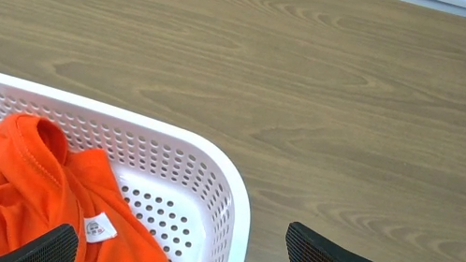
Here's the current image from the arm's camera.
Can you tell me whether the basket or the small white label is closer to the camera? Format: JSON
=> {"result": "small white label"}
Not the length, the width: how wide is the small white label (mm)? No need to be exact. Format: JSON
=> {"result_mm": 20}
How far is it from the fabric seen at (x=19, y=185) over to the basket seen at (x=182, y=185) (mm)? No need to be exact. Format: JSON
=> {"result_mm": 143}
